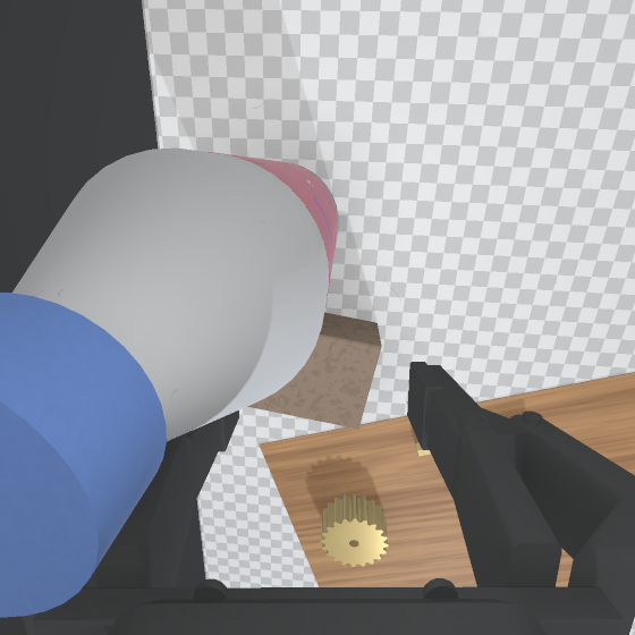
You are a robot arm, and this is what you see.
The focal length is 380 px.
Tell me the distance from the camera to the box at pixel <332, 374>.
About 0.20 m
Say the depth of the gear at pixel <354, 531>.
About 0.26 m
how far apart the bottle at pixel <185, 314> and the spot at pixel <217, 552>
About 0.33 m
What's the camera depth reading for the bottle at pixel <185, 314>?
About 0.05 m
Is the gap between the camera and the spot at pixel <217, 552> smaller than 0.1 m?
No
Check if the spot at pixel <441, 132> is closer to camera than the spot at pixel <0, 91>.
Yes
